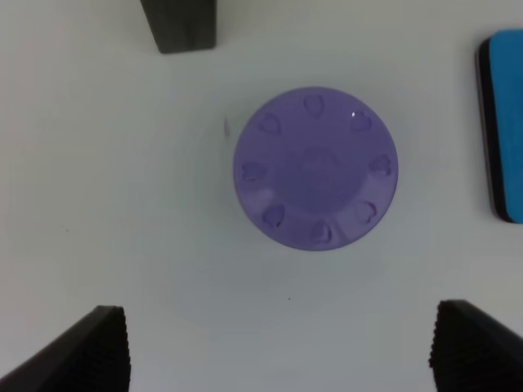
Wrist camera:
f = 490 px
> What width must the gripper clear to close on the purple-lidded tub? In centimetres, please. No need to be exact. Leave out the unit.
7
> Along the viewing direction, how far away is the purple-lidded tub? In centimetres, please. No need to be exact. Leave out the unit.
22
